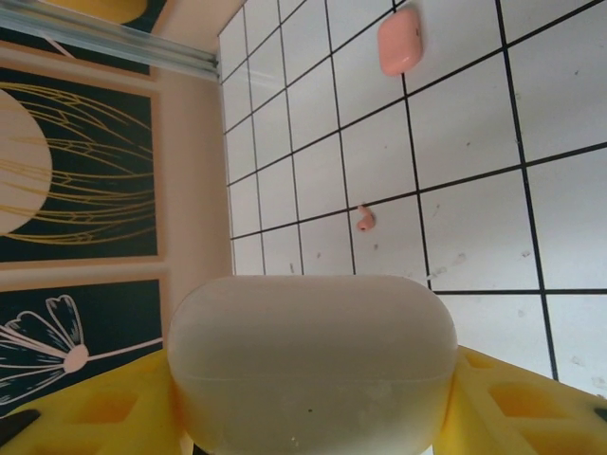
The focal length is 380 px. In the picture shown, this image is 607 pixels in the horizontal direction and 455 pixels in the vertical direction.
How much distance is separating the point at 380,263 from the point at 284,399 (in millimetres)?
355

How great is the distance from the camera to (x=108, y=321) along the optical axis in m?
0.619

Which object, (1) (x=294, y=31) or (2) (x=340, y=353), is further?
(1) (x=294, y=31)

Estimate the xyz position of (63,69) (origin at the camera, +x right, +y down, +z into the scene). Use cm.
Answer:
(-41.2, -27.8, 63.6)

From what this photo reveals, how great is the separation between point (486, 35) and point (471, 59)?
0.020m

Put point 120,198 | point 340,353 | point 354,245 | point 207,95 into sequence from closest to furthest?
point 340,353, point 354,245, point 120,198, point 207,95

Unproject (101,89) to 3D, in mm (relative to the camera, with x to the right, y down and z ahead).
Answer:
(-363, -256, 670)

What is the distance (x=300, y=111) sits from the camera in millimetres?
524

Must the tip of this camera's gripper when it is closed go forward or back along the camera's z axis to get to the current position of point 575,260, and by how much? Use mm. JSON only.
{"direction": "forward", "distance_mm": 175}

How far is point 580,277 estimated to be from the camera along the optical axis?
0.873 feet

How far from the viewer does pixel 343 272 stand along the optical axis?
0.458 metres

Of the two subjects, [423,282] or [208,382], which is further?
[423,282]

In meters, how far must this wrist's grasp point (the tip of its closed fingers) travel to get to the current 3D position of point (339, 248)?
0.375

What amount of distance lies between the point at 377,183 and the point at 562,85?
186 mm

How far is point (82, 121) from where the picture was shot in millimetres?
644

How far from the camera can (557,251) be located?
278 mm

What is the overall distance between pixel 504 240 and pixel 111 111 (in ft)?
2.200

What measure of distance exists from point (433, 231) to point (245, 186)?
374 millimetres

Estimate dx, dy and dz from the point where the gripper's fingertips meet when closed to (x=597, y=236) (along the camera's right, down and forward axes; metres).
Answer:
(0.203, -0.031, 0.165)

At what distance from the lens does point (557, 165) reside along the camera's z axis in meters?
0.277

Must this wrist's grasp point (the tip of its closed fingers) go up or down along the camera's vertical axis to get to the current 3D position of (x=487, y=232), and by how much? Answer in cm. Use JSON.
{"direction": "up", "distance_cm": 3.3}

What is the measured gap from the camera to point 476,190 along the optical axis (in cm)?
32.6

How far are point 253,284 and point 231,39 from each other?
71.6 centimetres

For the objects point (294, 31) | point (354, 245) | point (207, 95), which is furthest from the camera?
point (207, 95)

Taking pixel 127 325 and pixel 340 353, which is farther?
pixel 127 325

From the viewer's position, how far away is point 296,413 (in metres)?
0.070

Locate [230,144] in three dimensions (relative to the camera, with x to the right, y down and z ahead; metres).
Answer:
(-0.133, -0.160, 0.691)
